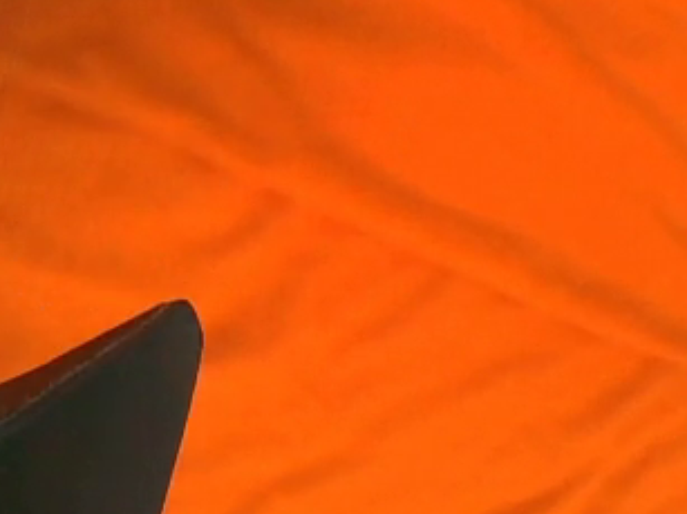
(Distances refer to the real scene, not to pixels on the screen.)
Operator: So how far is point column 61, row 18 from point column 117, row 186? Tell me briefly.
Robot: My estimate is 43 millimeters.
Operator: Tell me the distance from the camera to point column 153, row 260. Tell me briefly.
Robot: Looks like 240 millimeters.
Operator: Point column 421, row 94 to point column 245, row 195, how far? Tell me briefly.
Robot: Estimated: 56 millimeters.
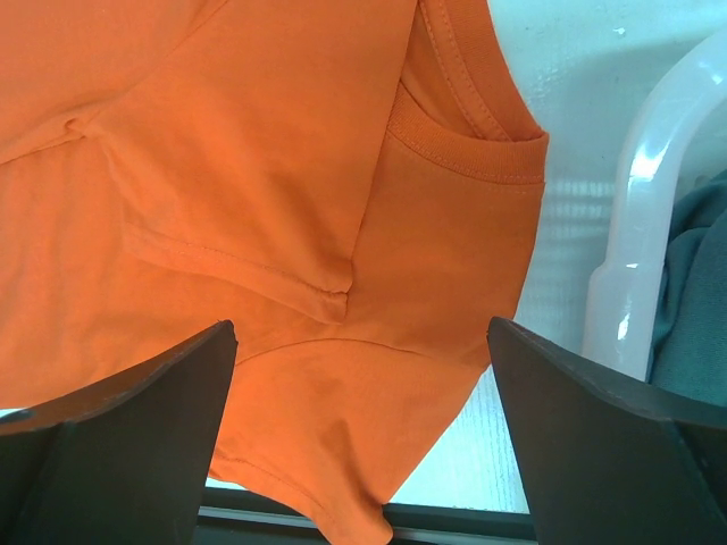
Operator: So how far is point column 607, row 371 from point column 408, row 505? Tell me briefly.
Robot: My estimate is 236 millimeters.
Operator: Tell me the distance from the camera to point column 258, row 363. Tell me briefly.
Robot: Looks like 282 millimeters.
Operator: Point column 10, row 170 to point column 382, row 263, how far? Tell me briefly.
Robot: Estimated: 257 millimeters.
